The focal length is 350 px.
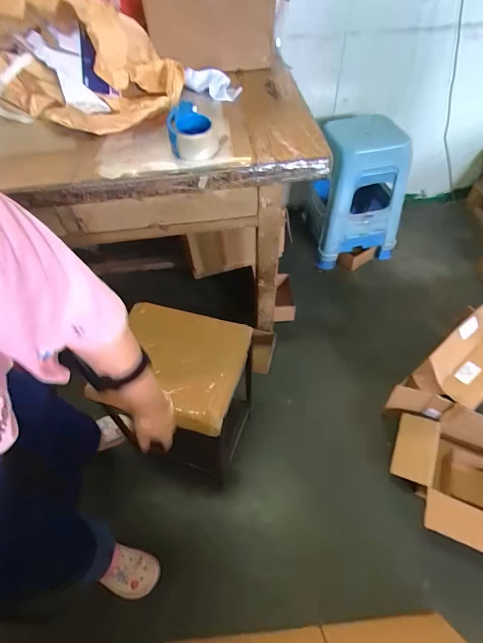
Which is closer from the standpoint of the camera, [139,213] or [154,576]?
[139,213]

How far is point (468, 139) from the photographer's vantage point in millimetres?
2090

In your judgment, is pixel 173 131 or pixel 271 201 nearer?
pixel 173 131

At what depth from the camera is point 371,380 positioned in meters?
1.350

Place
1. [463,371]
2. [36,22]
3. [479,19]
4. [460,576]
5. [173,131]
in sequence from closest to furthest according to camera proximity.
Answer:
[173,131] → [36,22] → [460,576] → [463,371] → [479,19]

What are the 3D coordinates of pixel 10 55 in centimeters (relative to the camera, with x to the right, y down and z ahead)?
(-52.2, -60.0, 79.7)

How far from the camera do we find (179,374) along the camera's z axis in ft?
2.657

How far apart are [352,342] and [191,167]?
965 mm

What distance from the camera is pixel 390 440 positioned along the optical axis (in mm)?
1154

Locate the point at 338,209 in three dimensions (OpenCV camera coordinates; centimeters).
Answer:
(39.7, -46.1, 145.3)

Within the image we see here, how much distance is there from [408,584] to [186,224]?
1.131m

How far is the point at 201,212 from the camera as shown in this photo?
87.2 cm

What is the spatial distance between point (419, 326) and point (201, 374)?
0.992m

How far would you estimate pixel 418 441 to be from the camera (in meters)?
1.101

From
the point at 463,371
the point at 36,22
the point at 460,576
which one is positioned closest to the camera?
the point at 36,22

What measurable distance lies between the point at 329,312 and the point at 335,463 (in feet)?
1.959

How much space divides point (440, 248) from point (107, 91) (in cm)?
139.7

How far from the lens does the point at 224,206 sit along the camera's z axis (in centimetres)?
86.8

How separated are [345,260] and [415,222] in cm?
40.1

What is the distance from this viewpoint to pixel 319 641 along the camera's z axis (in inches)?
32.42

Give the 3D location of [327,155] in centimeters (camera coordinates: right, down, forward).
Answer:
(18.7, -36.1, 76.9)

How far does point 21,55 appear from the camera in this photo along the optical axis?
791 millimetres
